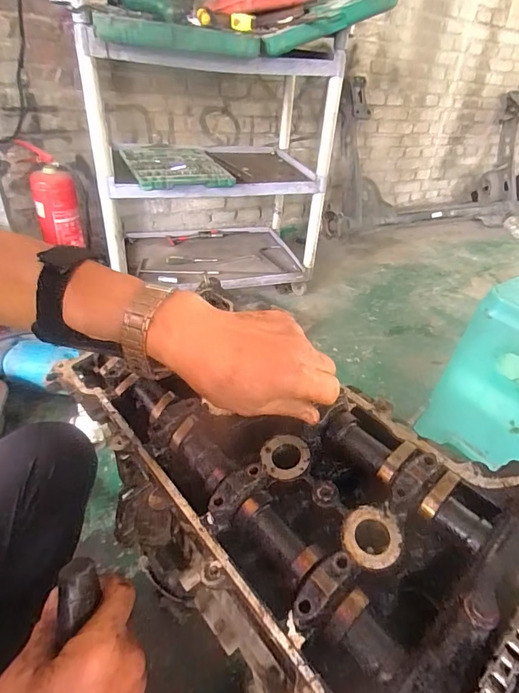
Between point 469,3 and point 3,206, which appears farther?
point 469,3

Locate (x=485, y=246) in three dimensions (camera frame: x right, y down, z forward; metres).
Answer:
(1.126, -0.497, 1.914)

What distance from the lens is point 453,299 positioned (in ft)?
5.16

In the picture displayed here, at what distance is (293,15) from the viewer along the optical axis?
1.05 m

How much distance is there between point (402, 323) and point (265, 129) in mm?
977

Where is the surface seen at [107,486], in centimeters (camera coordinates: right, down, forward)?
(-32.3, 29.7, 90.8)

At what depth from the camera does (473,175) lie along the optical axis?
2270mm

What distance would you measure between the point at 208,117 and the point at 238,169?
443 millimetres

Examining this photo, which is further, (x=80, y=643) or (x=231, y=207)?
(x=231, y=207)

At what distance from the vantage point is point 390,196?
2152 mm

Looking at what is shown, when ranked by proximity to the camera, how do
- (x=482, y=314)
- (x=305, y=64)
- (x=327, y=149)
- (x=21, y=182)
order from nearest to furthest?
1. (x=482, y=314)
2. (x=305, y=64)
3. (x=327, y=149)
4. (x=21, y=182)

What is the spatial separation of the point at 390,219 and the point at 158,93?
44.44 inches

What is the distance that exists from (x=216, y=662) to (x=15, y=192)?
1.45 metres

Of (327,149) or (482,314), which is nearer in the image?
(482,314)

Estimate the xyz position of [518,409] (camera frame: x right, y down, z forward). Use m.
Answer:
(0.479, 0.115, 0.723)

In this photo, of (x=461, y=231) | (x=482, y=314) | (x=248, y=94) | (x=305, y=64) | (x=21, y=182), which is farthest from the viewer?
(x=461, y=231)

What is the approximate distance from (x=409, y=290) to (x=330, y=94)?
0.82 m

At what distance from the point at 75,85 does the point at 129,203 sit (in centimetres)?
40.3

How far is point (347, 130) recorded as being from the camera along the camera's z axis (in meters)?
1.72

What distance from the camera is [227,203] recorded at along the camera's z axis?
1.75 metres

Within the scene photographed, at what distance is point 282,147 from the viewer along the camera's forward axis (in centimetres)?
155.4

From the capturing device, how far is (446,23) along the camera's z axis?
66.31 inches

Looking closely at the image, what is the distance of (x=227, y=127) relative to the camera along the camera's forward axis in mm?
1610
